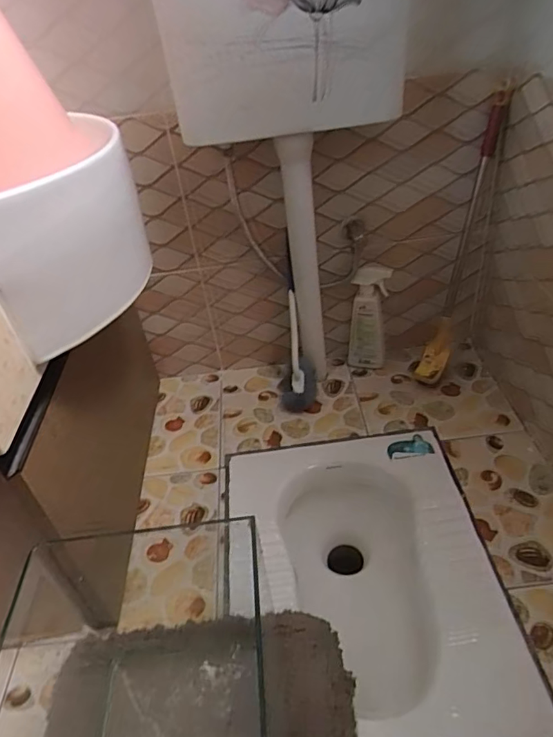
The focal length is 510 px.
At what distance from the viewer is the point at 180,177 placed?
94.1 cm

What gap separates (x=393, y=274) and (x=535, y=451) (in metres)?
0.449

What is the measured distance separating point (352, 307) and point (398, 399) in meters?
0.221

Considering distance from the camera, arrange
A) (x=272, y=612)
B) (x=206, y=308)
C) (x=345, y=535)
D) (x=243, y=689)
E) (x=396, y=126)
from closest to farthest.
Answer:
1. (x=243, y=689)
2. (x=272, y=612)
3. (x=396, y=126)
4. (x=345, y=535)
5. (x=206, y=308)

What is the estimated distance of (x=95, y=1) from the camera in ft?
2.593

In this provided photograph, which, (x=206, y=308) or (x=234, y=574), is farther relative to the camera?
(x=206, y=308)

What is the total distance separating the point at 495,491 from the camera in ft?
2.915

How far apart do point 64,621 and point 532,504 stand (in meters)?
0.762

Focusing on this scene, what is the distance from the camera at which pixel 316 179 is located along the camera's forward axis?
37.93 inches

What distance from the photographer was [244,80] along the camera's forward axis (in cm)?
77.0

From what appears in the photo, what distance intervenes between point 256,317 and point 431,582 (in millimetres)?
640

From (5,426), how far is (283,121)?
614 millimetres

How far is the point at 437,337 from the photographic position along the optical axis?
1188 mm

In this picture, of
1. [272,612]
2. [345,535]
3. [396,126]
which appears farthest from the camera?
[345,535]

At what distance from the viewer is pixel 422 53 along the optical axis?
88.2cm

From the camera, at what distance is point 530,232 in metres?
0.883

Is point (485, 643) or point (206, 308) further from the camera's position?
point (206, 308)

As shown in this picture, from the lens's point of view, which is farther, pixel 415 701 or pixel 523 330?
pixel 523 330

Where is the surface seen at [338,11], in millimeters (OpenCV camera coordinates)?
(83, -482, 687)

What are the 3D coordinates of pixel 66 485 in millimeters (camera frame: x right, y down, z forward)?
(-265, 148, 644)

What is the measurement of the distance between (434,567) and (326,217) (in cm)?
66.2

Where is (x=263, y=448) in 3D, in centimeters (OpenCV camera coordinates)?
(-2.7, 16.1, 102.6)

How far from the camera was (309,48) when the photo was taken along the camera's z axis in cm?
73.1
